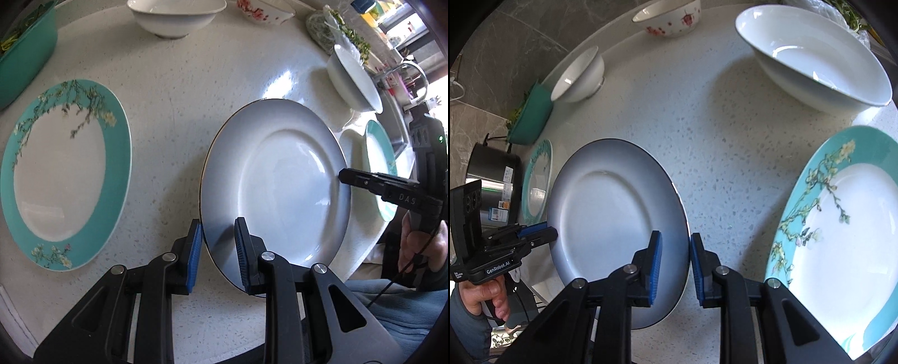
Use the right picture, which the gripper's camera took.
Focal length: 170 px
Input: What's the z-distance of the spot at pixel (630, 194) from the camera in cm? A rough figure will do. Spell it out.
Output: Fifteen centimetres
Input: So how far away from us is the pale speckled stone countertop near (702, 134) in this picture in cm? A rough figure will do. Spell it out.
Output: Thirteen centimetres
Input: The spot at pixel (622, 271) is how far from the camera in cm? A rough figure will do. Spell it out.
Output: Eight centimetres
Input: Say which is more distant from the camera: the spot at pixel (693, 235) or the spot at pixel (650, 186).
Output: The spot at pixel (650, 186)
Input: ok so the spot at pixel (655, 56) and the spot at pixel (620, 240), which one is further away from the camera in this shot
Output: The spot at pixel (655, 56)
Input: What is the true 3D distance from the pale speckled stone countertop near (702, 134) to the spot at pixel (620, 240) in cm? A rough figure will do. Spell it out.
Output: Twelve centimetres
Input: Please tell me the depth of the spot at pixel (612, 182) as seen from the camera. Give it in cm. A rough figure will do. Spell it out.
Output: Fifteen centimetres
